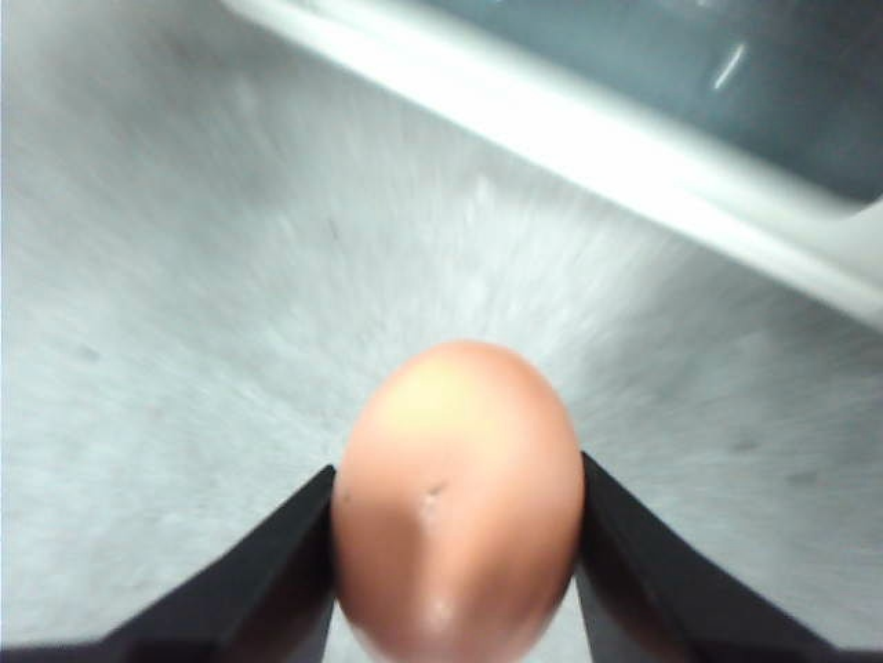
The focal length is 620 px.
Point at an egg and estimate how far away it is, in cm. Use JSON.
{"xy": [458, 493], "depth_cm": 8.6}
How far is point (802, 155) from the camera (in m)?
0.251
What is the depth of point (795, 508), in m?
0.237
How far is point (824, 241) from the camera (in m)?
0.201
